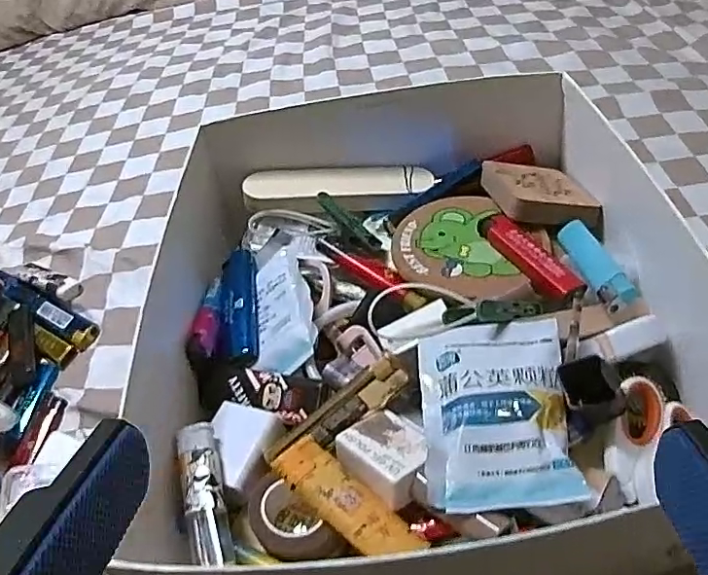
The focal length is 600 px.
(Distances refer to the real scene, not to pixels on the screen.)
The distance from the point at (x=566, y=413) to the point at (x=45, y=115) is 0.772m.
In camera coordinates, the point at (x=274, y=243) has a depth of 0.373m.
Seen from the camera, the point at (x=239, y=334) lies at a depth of 0.337m.
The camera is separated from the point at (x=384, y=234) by 0.394m.
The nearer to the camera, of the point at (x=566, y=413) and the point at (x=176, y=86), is the point at (x=566, y=413).
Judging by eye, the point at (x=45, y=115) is 0.734m from the camera.
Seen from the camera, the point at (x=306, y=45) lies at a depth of 0.743m.
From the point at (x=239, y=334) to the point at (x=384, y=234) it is 0.119m.
